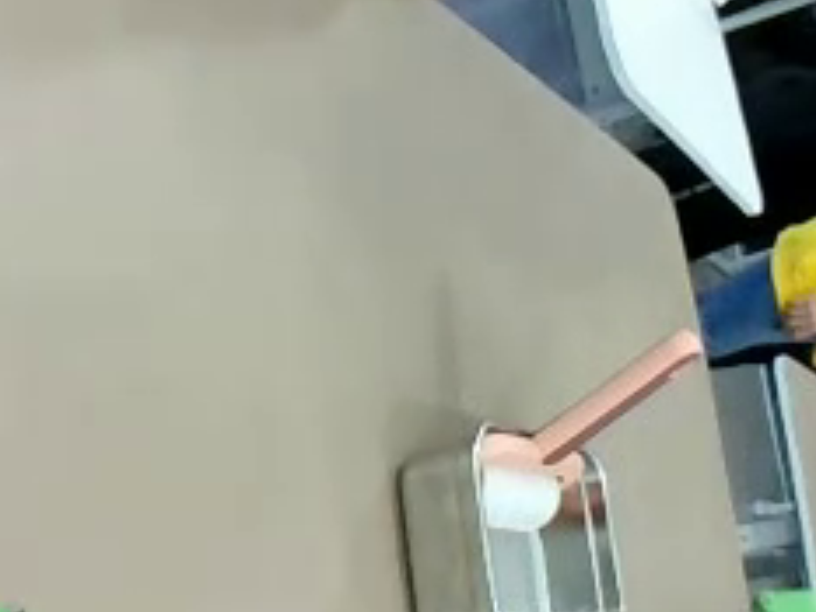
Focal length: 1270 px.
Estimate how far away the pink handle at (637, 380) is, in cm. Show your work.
Actual span ≈ 11.2 cm
Edges: (536, 455), (697, 337)
Span in the image = √((697 - 536)² + (455 - 337)²) = 200 px
Depth = focal length · actual span / span in the image = 1270 · 11.2 / 200 = 71.1 cm
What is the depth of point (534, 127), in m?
1.024
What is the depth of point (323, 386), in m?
0.652
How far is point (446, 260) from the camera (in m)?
0.812
